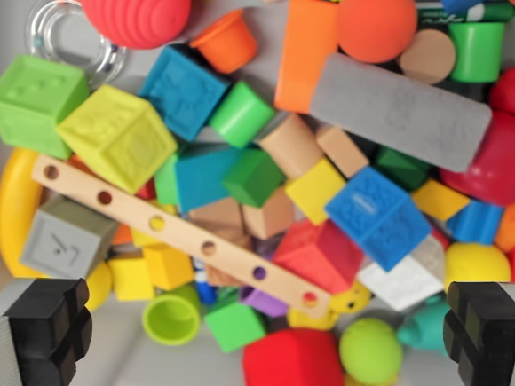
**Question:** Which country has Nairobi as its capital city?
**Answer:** Kenya

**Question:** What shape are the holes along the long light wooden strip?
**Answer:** Round

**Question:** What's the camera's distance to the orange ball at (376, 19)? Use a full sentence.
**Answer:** The z-distance from the camera to the orange ball at (376, 19) is 31.9 cm.

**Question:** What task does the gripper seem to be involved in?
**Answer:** It seems to be picking items out of a cluttered pile of toys.

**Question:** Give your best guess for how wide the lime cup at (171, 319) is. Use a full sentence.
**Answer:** A grasp on the lime cup at (171, 319) requires a jaw opening of about 5.6 cm.

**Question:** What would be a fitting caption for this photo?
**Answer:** A gripper hovers over a jumbled pile of colorful toys and blocks.

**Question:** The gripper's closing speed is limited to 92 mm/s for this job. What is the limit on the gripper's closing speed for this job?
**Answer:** The closing speed is limited to 92 mm/s.

